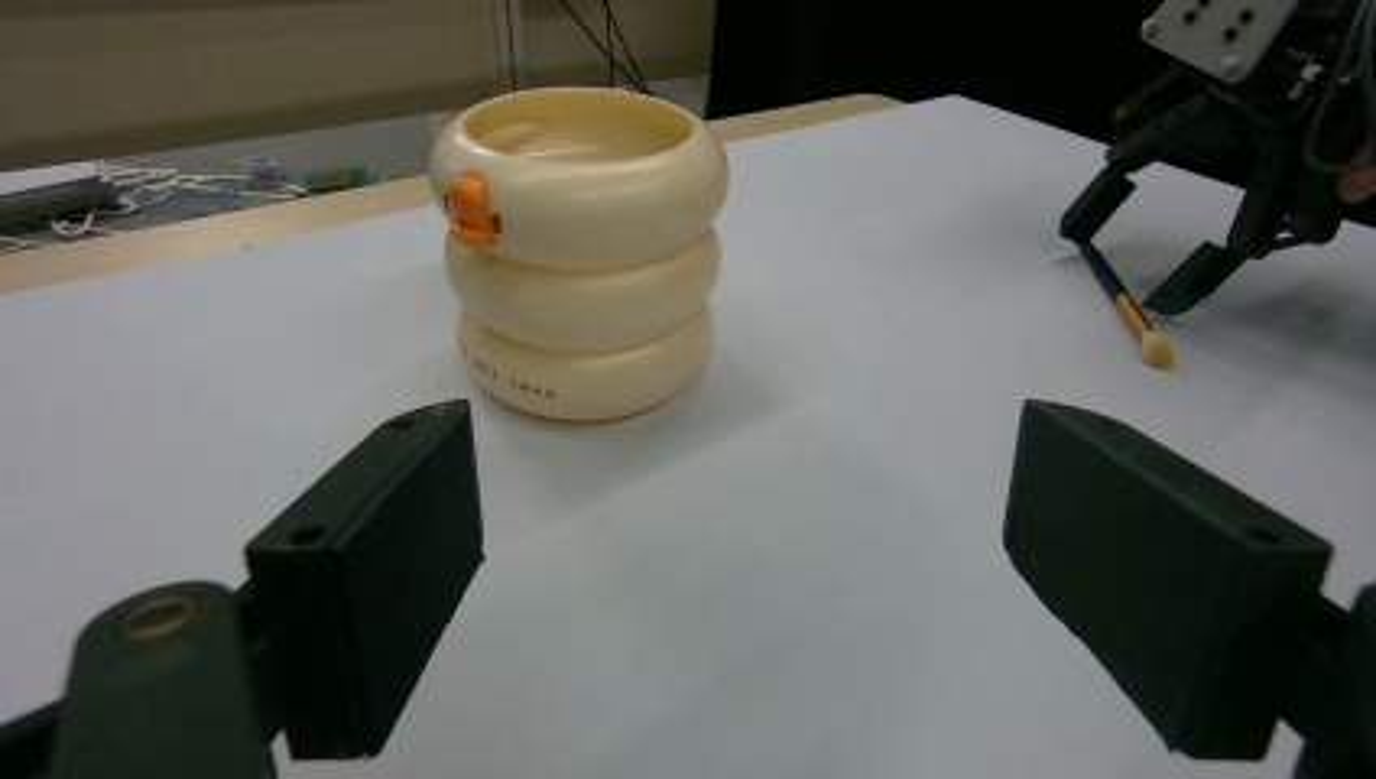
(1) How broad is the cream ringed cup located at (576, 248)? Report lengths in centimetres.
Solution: Close to 9.5 centimetres.
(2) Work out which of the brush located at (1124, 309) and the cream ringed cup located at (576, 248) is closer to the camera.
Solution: It looks like the cream ringed cup is nearer.
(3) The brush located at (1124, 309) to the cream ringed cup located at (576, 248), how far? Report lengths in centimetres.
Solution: Approximately 28.7 centimetres.
